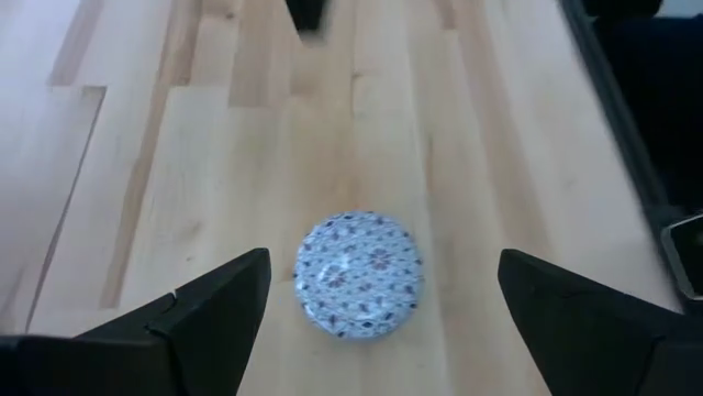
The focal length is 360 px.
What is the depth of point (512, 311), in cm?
10.0
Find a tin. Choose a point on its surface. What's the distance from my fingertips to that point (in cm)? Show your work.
Where the fingertips would meet: pixel (387, 264), depth ≈ 11.0 cm
Tin: pixel (357, 273), depth ≈ 16.4 cm
Ahead = object depth - fingertip depth = 16.4 - 11.0 = 5.4 cm
Right of the fingertips ≈ -0.9 cm
Down from the fingertips ≈ 1.4 cm
Distance = √(ahead² + right² + down²) = √(5.4² + (-0.9)² + 1.4²) = 5.7 cm
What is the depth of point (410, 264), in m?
0.167
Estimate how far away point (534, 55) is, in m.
0.286
